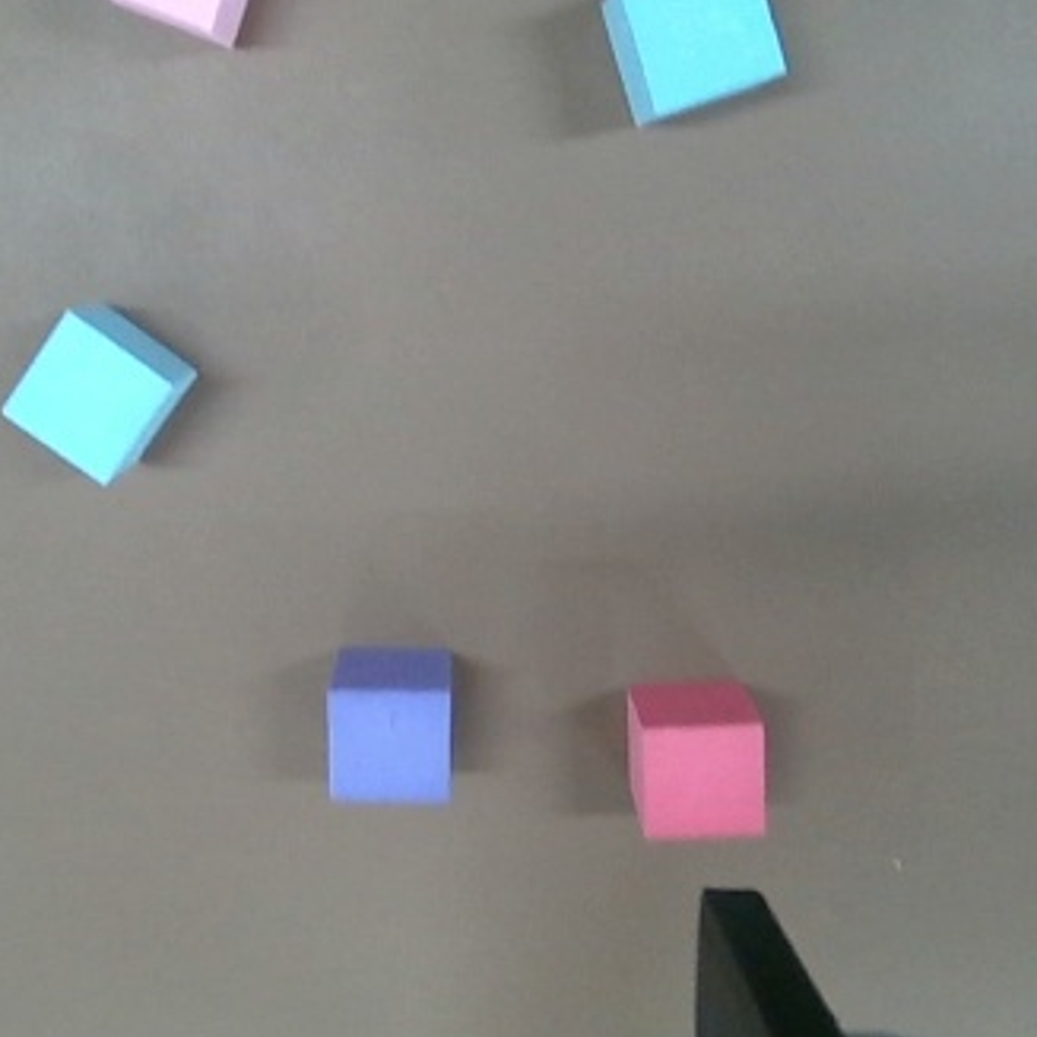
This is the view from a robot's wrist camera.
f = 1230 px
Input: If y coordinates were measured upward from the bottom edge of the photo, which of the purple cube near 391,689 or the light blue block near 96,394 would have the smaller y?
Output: The purple cube
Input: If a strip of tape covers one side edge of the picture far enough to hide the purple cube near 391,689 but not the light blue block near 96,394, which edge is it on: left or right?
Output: Right
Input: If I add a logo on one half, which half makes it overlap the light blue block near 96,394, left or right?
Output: Left
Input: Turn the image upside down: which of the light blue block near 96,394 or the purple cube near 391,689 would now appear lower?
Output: The light blue block
